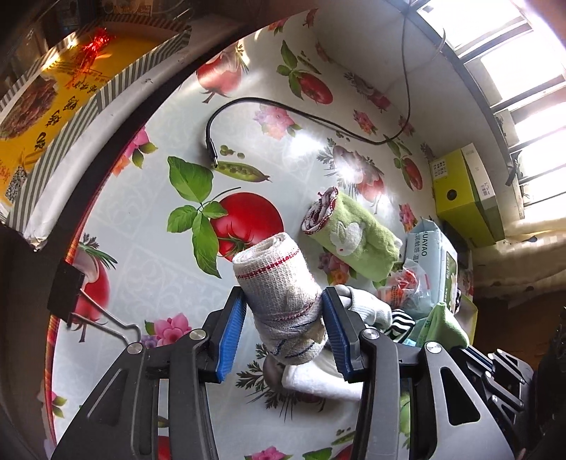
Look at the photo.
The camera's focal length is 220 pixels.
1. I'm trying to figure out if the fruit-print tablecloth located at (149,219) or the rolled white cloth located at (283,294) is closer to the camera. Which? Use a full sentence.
For the fruit-print tablecloth located at (149,219) versus the rolled white cloth located at (283,294), closer to the camera is the rolled white cloth.
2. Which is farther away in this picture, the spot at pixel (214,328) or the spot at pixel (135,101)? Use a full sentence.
Comparing the spot at pixel (214,328) with the spot at pixel (135,101), the object at greater depth is the spot at pixel (135,101).
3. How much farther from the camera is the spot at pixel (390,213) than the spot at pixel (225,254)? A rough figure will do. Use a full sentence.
How much farther the spot at pixel (390,213) is than the spot at pixel (225,254) from the camera: 110 millimetres.
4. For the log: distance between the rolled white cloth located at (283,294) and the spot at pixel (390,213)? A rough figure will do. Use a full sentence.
The distance from the rolled white cloth located at (283,294) to the spot at pixel (390,213) is 251 millimetres.
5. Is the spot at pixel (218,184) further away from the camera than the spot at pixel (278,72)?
No.
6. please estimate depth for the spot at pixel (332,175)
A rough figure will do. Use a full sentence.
From the lens, the spot at pixel (332,175) is about 250 millimetres away.
